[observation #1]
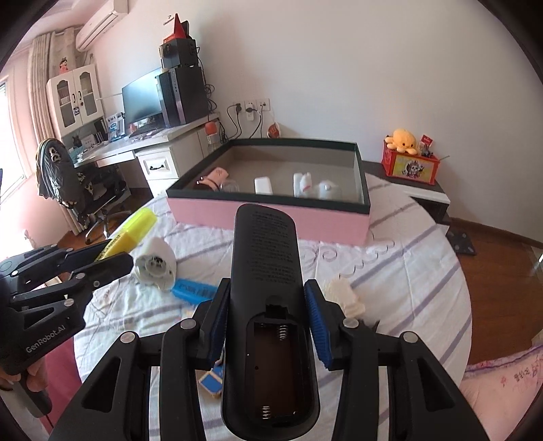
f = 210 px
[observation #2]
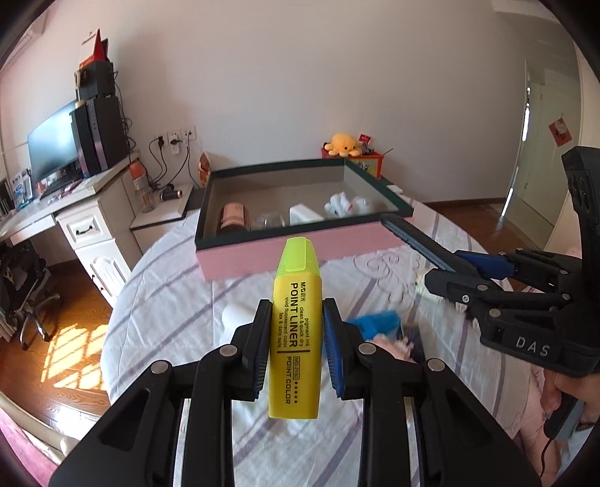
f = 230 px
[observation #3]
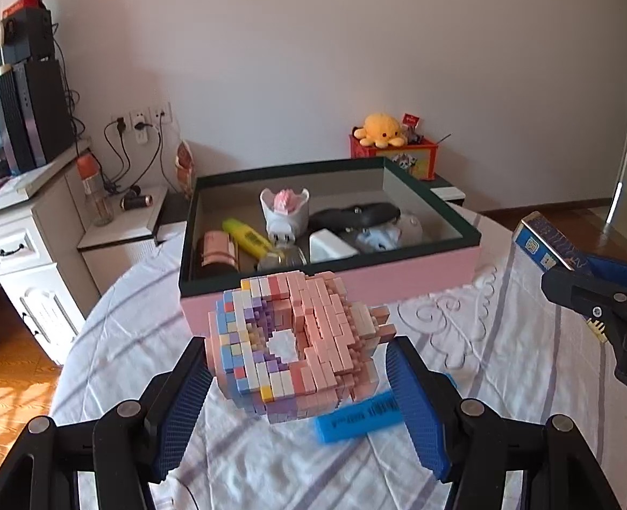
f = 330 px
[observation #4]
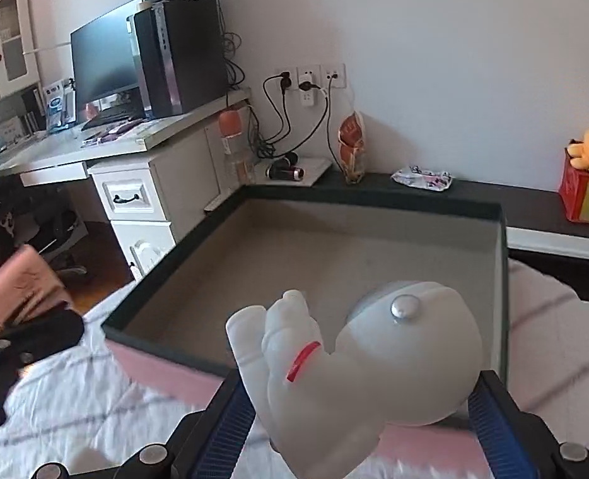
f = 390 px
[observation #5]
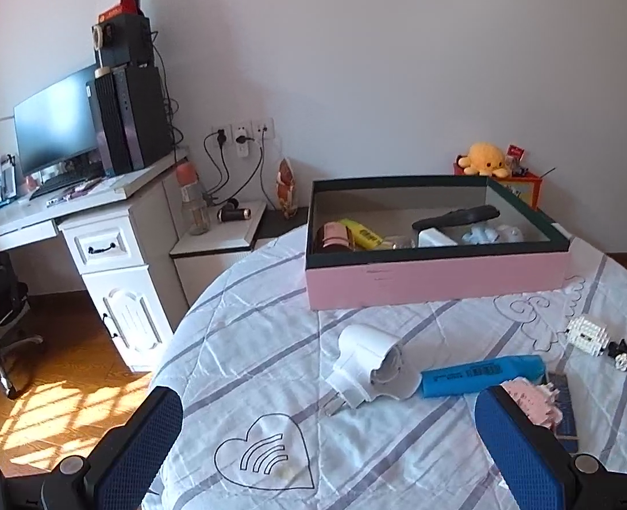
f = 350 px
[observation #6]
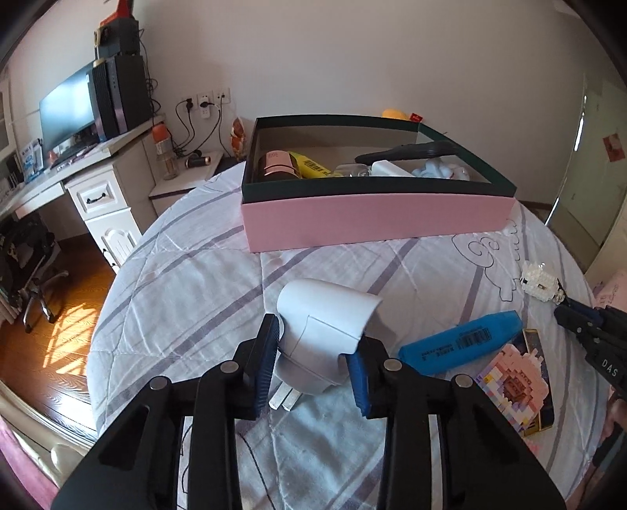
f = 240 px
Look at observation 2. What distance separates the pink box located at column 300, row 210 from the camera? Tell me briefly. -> Roughly 30.7 cm.
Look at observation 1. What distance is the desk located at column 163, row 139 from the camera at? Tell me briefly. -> Maybe 91.0 cm.
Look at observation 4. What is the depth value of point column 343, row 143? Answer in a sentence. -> It's roughly 121.3 cm from the lens.
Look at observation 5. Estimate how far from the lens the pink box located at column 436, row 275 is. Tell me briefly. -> Approximately 32.2 cm.
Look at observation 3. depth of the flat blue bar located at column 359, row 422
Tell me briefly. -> Maybe 19.5 cm.
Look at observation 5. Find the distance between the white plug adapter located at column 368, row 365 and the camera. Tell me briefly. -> Depth: 22.1 cm.
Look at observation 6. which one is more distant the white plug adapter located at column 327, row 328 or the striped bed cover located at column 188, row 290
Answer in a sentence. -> That's the striped bed cover.
